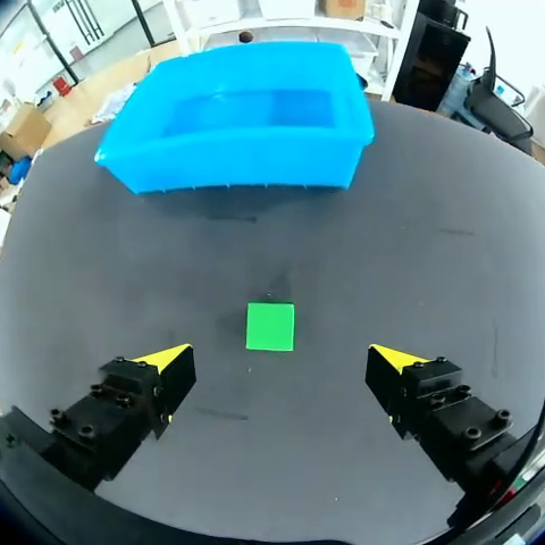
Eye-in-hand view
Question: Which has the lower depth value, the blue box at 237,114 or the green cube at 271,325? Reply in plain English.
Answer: The green cube is nearer the lens.

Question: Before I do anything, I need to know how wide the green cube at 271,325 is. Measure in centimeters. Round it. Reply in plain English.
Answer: Approximately 3 centimeters.

